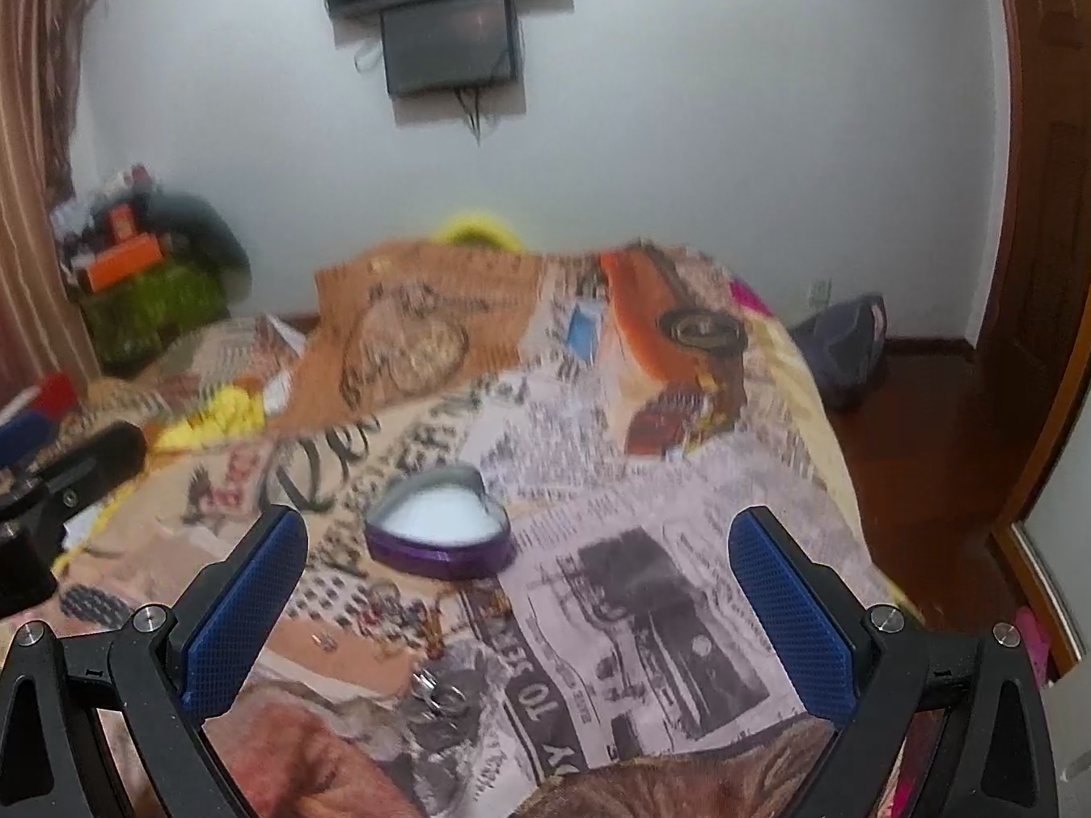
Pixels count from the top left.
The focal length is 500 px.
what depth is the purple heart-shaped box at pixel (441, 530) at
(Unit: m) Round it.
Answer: Estimated at 0.33 m.
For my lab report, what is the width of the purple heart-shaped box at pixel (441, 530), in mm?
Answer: Maybe 99 mm.
